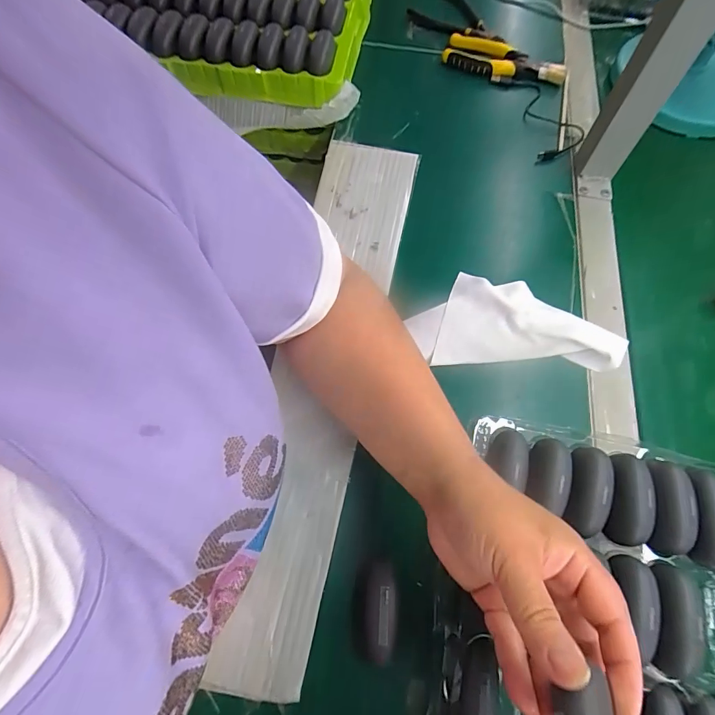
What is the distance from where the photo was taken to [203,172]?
18.4 centimetres

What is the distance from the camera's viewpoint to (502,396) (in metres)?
0.37

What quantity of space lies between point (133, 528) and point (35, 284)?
11.5 cm

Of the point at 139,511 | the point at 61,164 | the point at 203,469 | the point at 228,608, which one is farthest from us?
the point at 228,608

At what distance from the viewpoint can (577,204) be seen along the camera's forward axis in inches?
17.89

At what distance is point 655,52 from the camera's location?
34.1 cm

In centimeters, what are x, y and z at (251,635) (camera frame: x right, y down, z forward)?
(-7.6, 20.6, 30.7)

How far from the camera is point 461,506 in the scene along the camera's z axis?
0.780ft

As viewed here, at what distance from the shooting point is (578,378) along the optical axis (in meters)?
0.37

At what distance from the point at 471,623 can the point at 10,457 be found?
291 millimetres

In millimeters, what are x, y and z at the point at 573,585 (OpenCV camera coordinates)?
(123, 129, 219)

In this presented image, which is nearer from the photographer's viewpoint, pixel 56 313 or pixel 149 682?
pixel 56 313

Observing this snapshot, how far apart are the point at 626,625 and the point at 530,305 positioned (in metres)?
0.28

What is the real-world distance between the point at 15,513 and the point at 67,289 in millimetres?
88

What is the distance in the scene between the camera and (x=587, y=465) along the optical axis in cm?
30.5

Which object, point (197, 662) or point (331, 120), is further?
point (331, 120)

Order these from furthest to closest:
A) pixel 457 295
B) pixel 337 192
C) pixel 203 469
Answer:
pixel 337 192 > pixel 457 295 > pixel 203 469

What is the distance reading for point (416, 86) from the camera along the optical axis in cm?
60.9

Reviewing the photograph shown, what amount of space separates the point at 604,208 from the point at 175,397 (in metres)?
0.48

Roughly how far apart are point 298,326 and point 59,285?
15.7 centimetres

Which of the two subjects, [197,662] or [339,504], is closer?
[197,662]

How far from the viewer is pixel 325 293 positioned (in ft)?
0.95

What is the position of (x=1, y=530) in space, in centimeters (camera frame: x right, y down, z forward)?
(-13.5, 6.6, 16.6)
